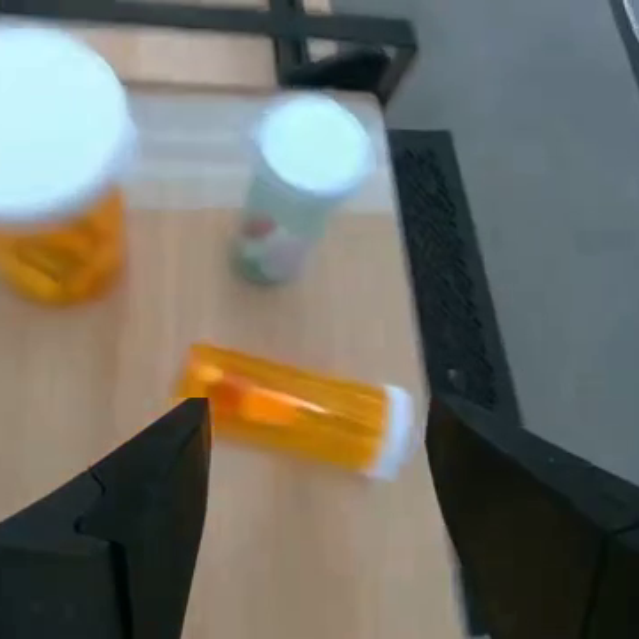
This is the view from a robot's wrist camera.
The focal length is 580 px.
What is the forward (approach-axis) distance from the jaw tips to the small orange bottle @ (293, 407)?
Close to 0.05 metres.
Should the hand be moved left or right to match up with the big orange bottle @ (29, 169)?
For the big orange bottle @ (29, 169), it's left.
how much up/down does the arm need to go, in the gripper frame, to face the big orange bottle @ (29, 169) straight on
The big orange bottle @ (29, 169) is 0.04 metres up.
Within 0.05 metres, is the end effector aimed at the small orange bottle @ (293, 407)?
yes
Could you estimate how far the big orange bottle @ (29, 169) is from the camera?
Roughly 0.11 metres from the viewpoint.
